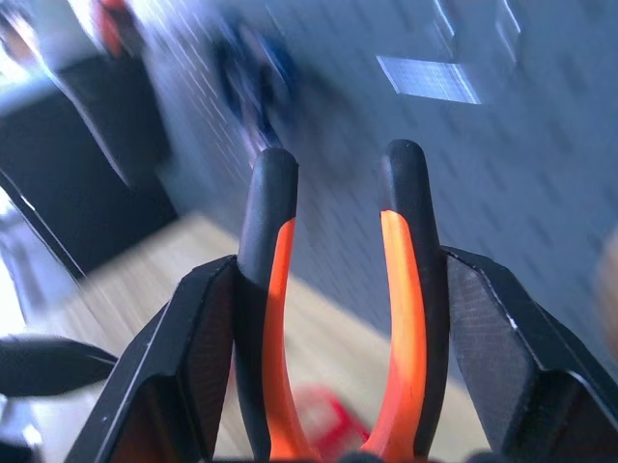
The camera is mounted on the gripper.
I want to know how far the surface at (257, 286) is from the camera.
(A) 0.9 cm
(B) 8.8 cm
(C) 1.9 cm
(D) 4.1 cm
B
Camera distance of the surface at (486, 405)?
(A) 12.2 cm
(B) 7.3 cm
B
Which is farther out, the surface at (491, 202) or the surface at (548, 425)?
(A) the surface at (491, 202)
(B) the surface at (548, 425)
A
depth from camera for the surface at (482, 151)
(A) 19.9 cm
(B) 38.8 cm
A
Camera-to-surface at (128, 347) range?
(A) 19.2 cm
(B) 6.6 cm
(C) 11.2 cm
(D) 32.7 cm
B
